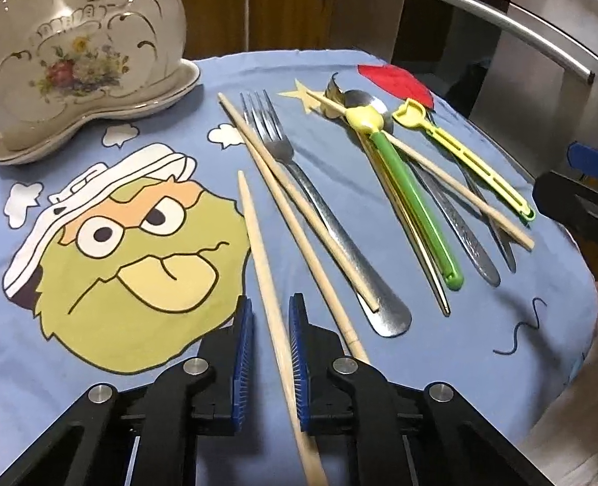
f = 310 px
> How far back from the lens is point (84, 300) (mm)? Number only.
121
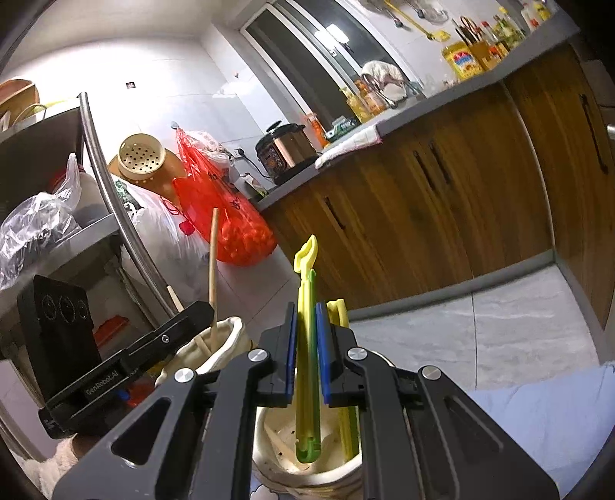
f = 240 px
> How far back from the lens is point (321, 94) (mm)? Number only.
1356
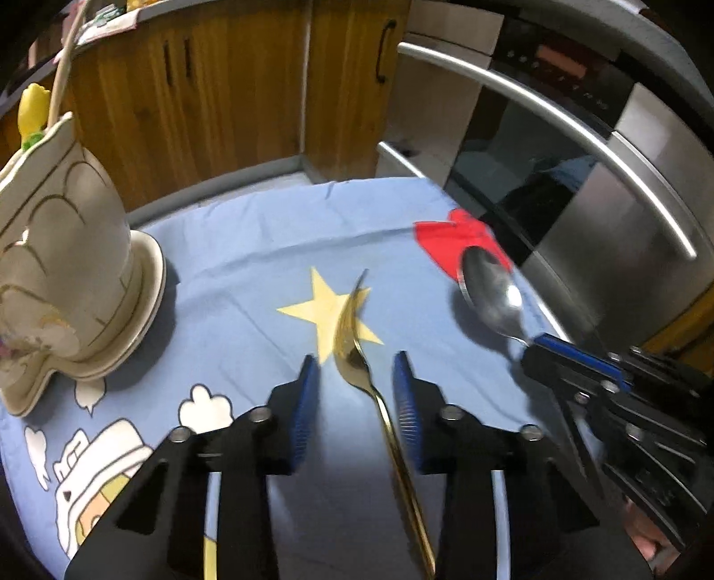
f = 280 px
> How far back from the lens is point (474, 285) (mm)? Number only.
128
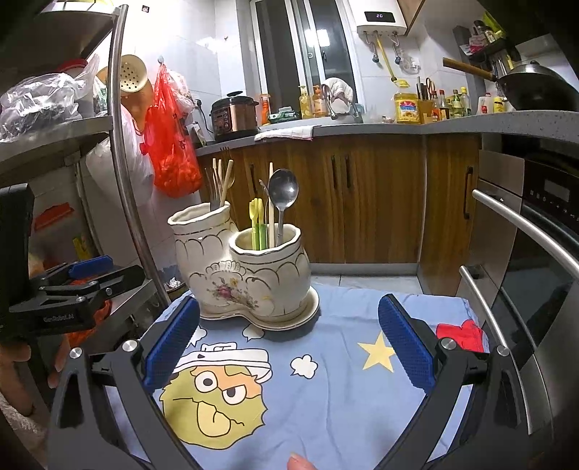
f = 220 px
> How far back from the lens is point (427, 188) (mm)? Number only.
858
